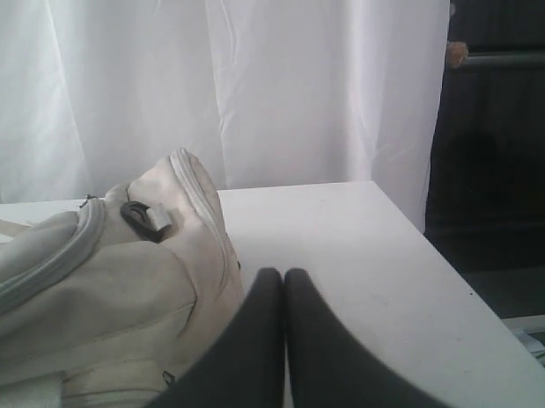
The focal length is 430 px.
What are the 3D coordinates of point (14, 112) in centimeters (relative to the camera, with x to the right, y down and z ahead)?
(-43.9, -15.6, 74.4)

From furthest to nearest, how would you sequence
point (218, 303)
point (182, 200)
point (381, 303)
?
point (381, 303), point (182, 200), point (218, 303)

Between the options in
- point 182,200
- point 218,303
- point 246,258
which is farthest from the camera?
point 246,258

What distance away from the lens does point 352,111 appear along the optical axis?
803 mm

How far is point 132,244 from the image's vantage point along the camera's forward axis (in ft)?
0.862

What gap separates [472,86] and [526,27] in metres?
0.173

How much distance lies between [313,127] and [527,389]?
1.829ft

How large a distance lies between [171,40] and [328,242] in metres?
0.423

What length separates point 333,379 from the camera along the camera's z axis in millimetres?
69

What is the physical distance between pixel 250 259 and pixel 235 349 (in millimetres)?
477

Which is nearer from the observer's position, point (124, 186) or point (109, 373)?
point (109, 373)

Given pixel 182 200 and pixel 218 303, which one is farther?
pixel 182 200

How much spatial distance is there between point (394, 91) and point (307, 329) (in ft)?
2.416

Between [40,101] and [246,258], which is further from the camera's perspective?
[40,101]

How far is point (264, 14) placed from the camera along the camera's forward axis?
718mm

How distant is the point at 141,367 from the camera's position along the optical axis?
224mm

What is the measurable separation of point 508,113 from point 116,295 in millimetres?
1154

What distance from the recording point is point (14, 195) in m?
0.805

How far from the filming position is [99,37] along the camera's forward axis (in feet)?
2.300

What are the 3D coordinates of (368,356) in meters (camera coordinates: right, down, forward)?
(0.016, 0.026, 0.075)

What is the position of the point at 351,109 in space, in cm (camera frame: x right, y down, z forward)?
(14.7, -17.6, 80.2)

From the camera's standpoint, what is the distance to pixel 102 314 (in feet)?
0.734

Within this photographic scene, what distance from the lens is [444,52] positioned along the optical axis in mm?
734
